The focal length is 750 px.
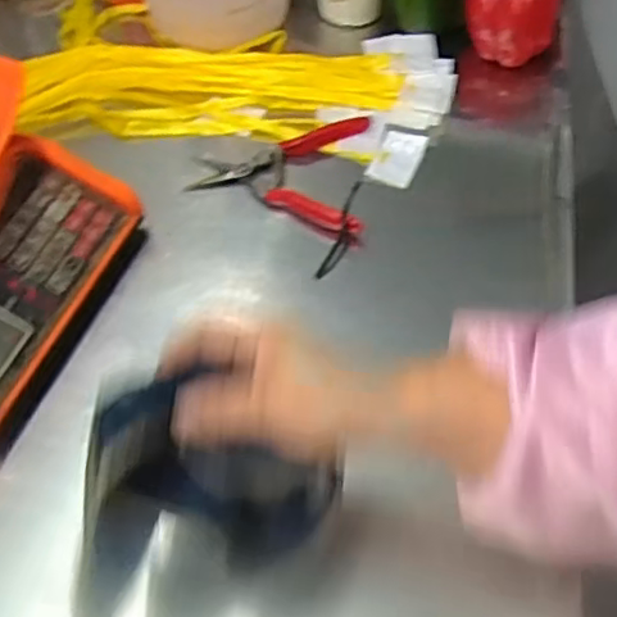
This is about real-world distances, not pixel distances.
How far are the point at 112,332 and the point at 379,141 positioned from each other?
29.3 centimetres

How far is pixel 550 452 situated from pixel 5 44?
2.380 ft

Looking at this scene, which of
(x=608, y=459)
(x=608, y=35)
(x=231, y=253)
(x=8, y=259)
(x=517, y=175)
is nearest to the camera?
(x=608, y=459)

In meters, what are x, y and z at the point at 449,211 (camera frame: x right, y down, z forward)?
(0.205, -0.141, 1.064)

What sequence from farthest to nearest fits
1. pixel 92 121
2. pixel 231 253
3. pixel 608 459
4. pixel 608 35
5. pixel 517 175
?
pixel 517 175 → pixel 608 35 → pixel 92 121 → pixel 231 253 → pixel 608 459

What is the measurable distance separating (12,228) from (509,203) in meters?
0.695

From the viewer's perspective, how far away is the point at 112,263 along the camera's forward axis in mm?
626

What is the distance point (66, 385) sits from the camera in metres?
0.582

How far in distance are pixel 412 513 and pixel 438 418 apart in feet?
0.803

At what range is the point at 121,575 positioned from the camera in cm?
41.7

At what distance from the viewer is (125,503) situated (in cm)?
41.5

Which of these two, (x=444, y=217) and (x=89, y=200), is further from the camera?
(x=444, y=217)

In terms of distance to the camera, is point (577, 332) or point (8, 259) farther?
point (8, 259)

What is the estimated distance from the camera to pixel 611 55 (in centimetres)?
83.0

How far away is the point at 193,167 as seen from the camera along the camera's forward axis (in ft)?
2.274

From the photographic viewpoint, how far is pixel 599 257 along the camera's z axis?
3.672 feet

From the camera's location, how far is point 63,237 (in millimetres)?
594

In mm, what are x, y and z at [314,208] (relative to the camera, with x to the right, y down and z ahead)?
(6, -86, 638)

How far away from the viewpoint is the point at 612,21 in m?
0.786

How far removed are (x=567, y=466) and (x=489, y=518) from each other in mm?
56

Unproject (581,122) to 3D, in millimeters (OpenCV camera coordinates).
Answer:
(350, -238, 927)

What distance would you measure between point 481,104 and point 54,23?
46.3 centimetres

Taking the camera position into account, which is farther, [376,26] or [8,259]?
[376,26]
